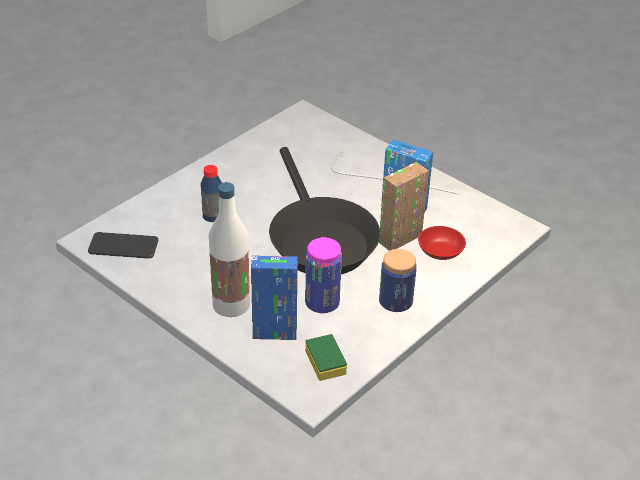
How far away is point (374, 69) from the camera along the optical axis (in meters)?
4.08

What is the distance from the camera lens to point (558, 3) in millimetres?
4524

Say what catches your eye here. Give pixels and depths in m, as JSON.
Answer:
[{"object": "bowl", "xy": [441, 242], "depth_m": 2.343}]

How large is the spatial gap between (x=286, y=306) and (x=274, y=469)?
2.397ft

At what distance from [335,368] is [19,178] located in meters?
1.86

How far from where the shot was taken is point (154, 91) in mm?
3931

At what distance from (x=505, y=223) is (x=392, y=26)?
6.923 feet

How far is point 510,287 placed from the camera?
3.16 meters

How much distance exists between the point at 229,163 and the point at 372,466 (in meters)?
0.82

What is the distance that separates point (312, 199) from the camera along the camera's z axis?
7.830ft

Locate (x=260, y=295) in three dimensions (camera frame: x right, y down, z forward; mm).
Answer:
(-113, 105, 2034)

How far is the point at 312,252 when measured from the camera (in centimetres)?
208.4

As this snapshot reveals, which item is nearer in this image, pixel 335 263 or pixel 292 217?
pixel 335 263

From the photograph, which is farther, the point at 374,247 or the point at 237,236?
the point at 374,247

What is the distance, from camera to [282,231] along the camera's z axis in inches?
92.36

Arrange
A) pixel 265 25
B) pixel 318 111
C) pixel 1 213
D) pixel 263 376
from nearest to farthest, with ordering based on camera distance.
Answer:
1. pixel 263 376
2. pixel 318 111
3. pixel 1 213
4. pixel 265 25

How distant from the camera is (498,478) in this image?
2629mm

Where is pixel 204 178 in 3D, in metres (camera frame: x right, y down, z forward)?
(-0.251, -0.134, 2.326)
